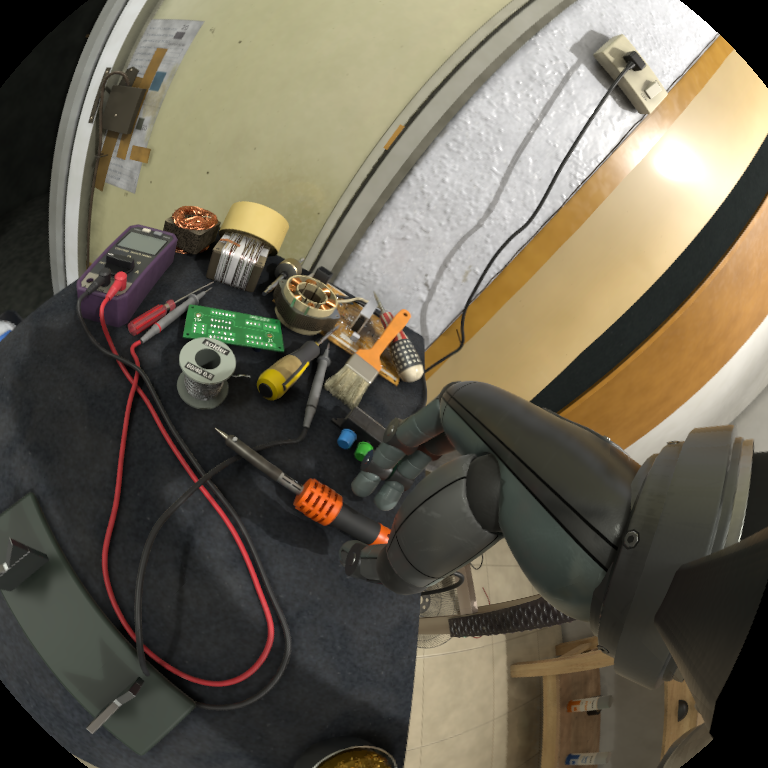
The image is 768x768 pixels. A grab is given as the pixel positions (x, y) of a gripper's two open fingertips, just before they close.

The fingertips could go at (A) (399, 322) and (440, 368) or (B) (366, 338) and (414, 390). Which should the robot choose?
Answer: B

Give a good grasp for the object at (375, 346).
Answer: [[348, 344], [387, 390]]

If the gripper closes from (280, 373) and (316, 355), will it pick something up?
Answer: No

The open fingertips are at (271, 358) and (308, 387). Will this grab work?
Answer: Yes

